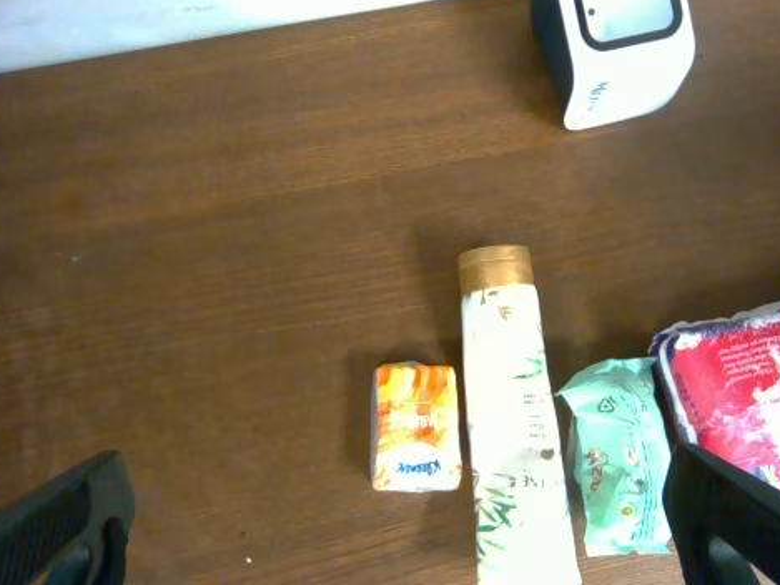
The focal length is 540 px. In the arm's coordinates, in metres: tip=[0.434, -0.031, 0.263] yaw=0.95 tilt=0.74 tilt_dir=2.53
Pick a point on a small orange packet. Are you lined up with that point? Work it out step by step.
Small orange packet: at (418, 462)
Where the gripper would land if it went straight down: (400, 456)
Gap right in the picture ≈ 0.010 m
Gap up in the picture ≈ -0.004 m
Picture right, in the arm's axes = (cos(yaw), sin(yaw)) = (cos(0.95), sin(0.95)) = (0.582, 0.813)
Picture up, in the arm's axes = (-sin(yaw), cos(yaw)) = (-0.813, 0.582)
Move = gap right · picture right + gap up · picture up = 0.010 · (0.582, 0.813) + (-0.004) · (-0.813, 0.582) = (0.009, 0.006) m
New position = tip + move = (0.434, -0.031) + (0.009, 0.006) = (0.443, -0.025) m
Distance to move = √(0.009² + 0.006²) = 0.011 m
Lined up (within 0.02 m)? 0.011 < 0.02, so yes
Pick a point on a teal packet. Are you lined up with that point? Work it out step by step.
Teal packet: at (617, 457)
Where the gripper would land if it went straight down: (400, 456)
Gap right in the picture ≈ 0.126 m
Gap up in the picture ≈ 0.001 m
Picture right, in the arm's axes = (cos(yaw), sin(yaw)) = (cos(0.95), sin(0.95)) = (0.582, 0.813)
Picture up, in the arm's axes = (-sin(yaw), cos(yaw)) = (-0.813, 0.582)
Move = gap right · picture right + gap up · picture up = 0.126 · (0.582, 0.813) + 0.001 · (-0.813, 0.582) = (0.073, 0.103) m
New position = tip + move = (0.434, -0.031) + (0.073, 0.103) = (0.507, 0.072) m
Distance to move = √(0.073² + 0.103²) = 0.126 m
Lined up (within 0.02 m)? 0.126 ≥ 0.02, so no
